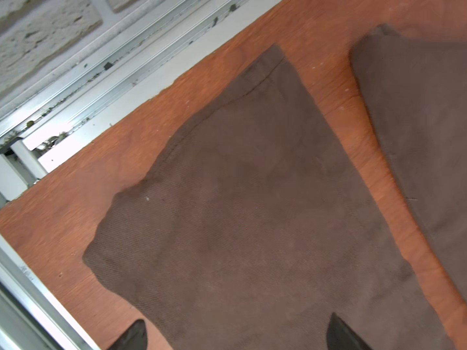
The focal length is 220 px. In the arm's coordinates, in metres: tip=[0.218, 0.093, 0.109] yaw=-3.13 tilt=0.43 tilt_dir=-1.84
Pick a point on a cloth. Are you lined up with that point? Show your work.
Cloth: at (247, 243)
Where the gripper would land: (221, 256)
Offset right in the picture ≈ 0.022 m
Offset up in the picture ≈ 0.010 m
Picture right, in the arm's axes = (cos(yaw), sin(yaw)) = (cos(-3.13), sin(-3.13)) = (-1.000, -0.012)
Picture up, in the arm's axes = (-sin(yaw), cos(yaw)) = (0.012, -1.000)
Move = offset right × picture right + offset up × picture up = 0.022 × (-1.000, -0.012) + 0.010 × (0.012, -1.000) = (-0.022, -0.010) m
Target = tip + move = (0.218, 0.093) + (-0.022, -0.010) = (0.196, 0.083) m
Length of the move = √((-0.022)² + (-0.010)²) = 0.024 m
Lined up (within 0.02 m)? 0.024 ≥ 0.02, so no
